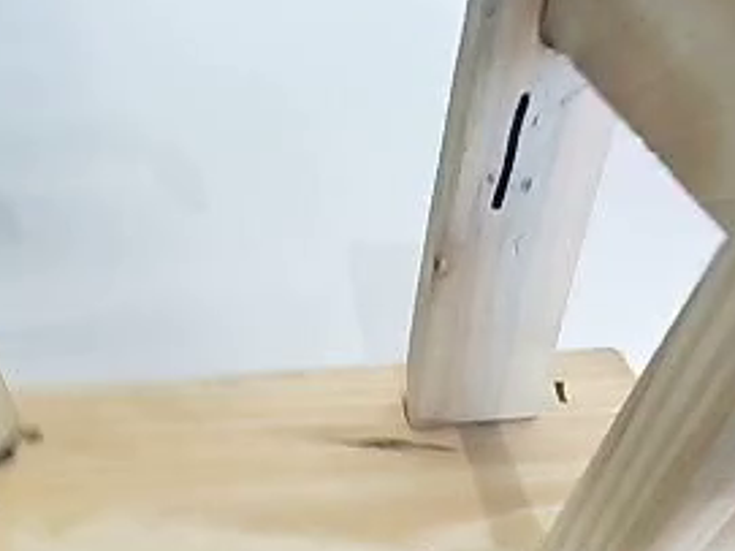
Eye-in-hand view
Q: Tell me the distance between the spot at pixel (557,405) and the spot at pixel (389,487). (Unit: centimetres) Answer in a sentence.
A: The spot at pixel (389,487) lies at a distance from the spot at pixel (557,405) of about 6.1 centimetres.
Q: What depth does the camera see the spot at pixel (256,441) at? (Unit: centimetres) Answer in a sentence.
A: The depth of the spot at pixel (256,441) is 22.2 centimetres.
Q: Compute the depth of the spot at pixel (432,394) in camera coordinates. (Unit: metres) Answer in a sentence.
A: The spot at pixel (432,394) is at a depth of 0.225 metres.
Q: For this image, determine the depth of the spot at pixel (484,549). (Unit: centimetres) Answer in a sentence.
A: Relative to the camera, the spot at pixel (484,549) sits at a depth of 19.2 centimetres.
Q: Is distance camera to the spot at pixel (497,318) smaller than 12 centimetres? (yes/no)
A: No
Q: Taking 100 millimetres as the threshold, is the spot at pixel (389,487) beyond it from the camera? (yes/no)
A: Yes
